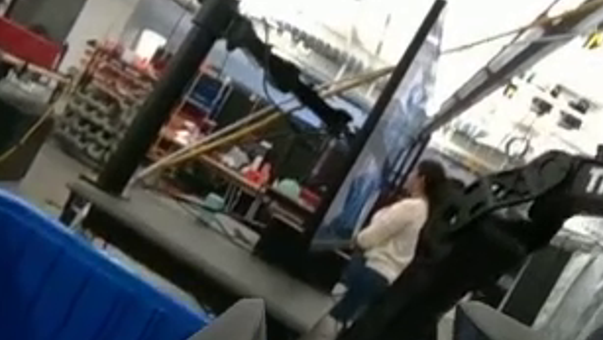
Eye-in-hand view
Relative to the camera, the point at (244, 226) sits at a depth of 1428 millimetres.
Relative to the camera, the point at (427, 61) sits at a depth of 1078 millimetres.
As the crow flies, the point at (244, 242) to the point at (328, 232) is 250 millimetres.
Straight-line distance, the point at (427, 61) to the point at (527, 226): 606 millimetres.
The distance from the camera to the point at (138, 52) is 5309 millimetres.
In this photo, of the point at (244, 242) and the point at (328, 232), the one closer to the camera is the point at (328, 232).
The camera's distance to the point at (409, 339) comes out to 569 millimetres.
